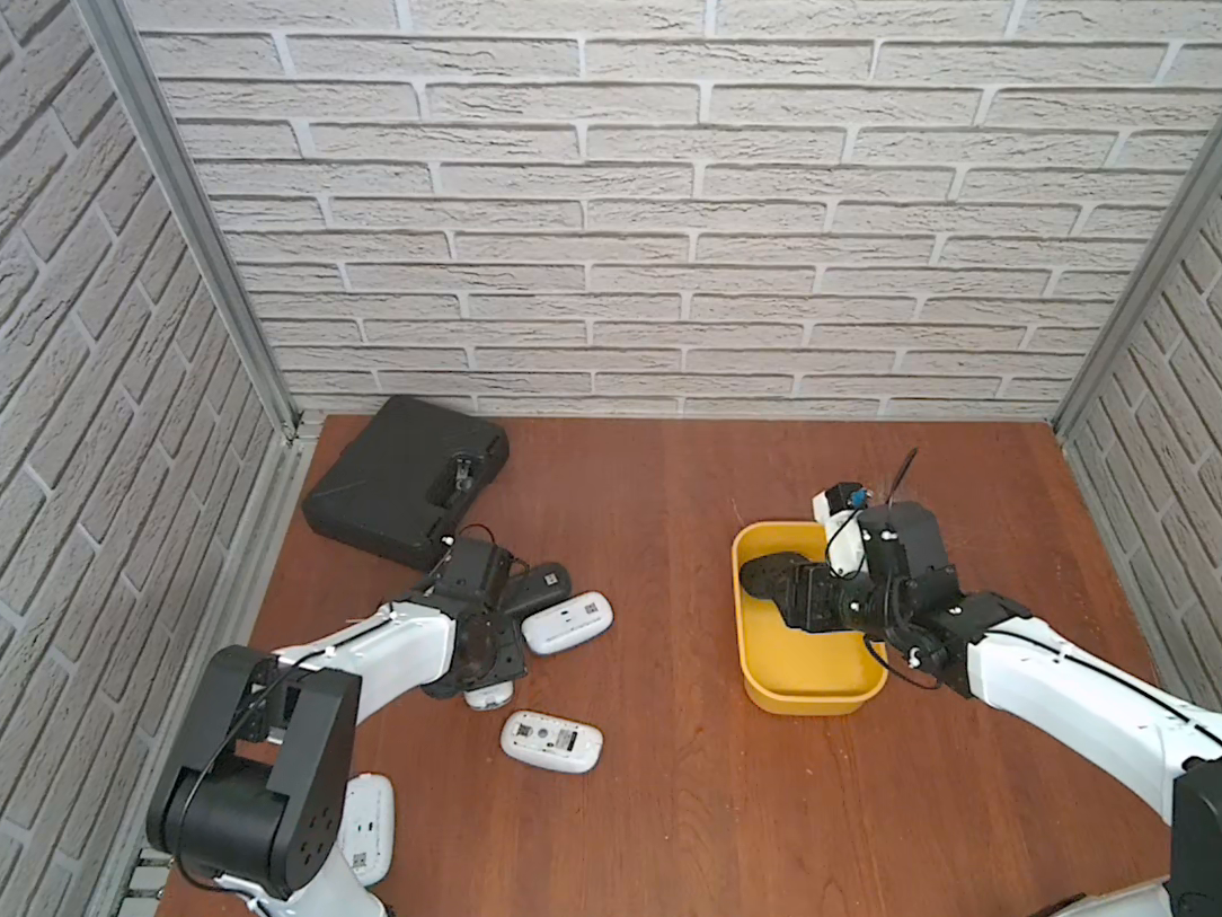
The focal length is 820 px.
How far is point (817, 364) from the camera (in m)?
1.196
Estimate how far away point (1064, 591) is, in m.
1.048
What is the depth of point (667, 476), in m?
1.177
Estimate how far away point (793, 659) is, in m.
0.942
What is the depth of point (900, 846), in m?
0.852
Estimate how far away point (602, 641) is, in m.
0.991
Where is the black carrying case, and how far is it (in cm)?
(397, 490), 107.0 cm
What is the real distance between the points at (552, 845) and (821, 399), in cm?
74.7
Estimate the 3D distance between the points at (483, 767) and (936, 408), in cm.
84.9
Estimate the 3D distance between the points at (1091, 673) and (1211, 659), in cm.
55.6
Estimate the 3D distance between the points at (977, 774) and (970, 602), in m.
0.339
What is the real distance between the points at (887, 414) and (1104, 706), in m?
0.791
